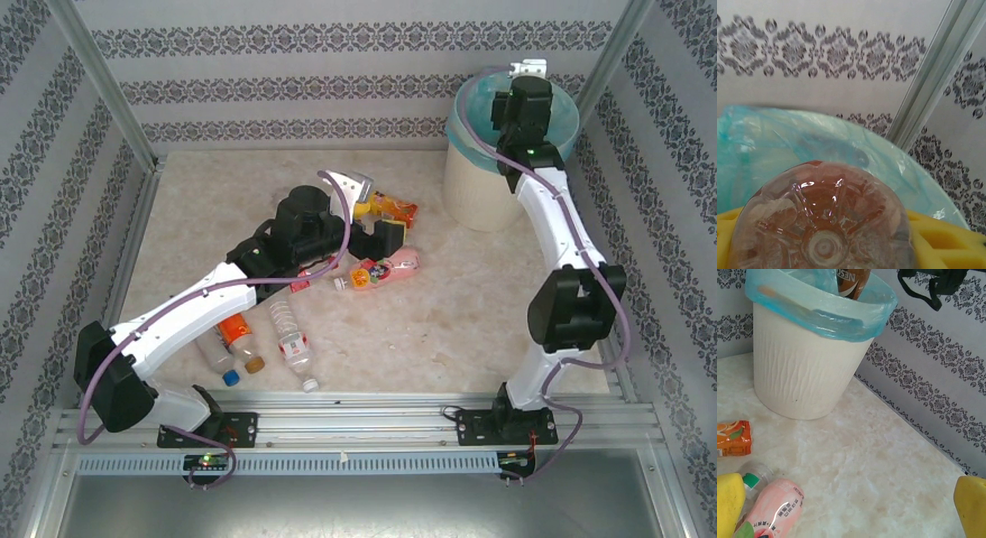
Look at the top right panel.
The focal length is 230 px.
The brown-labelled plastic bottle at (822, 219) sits 29 mm from the gripper's fingertips.
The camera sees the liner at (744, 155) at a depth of 238 mm.
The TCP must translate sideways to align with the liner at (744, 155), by 78 mm to the left.
